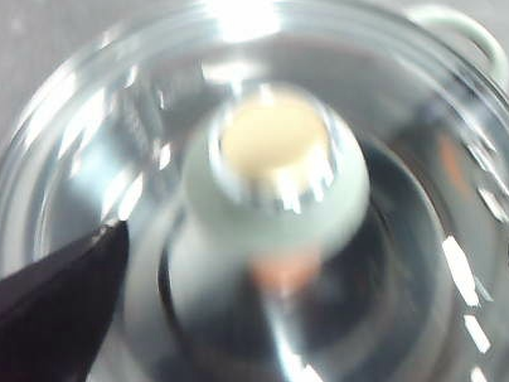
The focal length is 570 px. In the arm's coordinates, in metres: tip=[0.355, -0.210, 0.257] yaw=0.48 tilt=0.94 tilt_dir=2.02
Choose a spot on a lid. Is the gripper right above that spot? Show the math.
Lid: pixel (318, 177)
Where the gripper would land: (308, 378)
Error right in the image: about 0.001 m
Error up in the image: about 0.049 m
Image right, in the arm's axes = (cos(yaw), sin(yaw)) = (cos(0.48), sin(0.48)) = (0.887, 0.462)
Image up, in the arm's axes = (-sin(yaw), cos(yaw)) = (-0.462, 0.887)
Move = error right * image right + error up * image up = 0.001 * (0.887, 0.462) + 0.049 * (-0.462, 0.887) = (-0.022, 0.044) m
New position = tip + move = (0.355, -0.210) + (-0.022, 0.044) = (0.333, -0.166) m
Length of the move = sqrt((-0.022)^2 + 0.044^2) = 0.049 m
Lined up (within 0.02 m)? 0.049 >= 0.02, so no
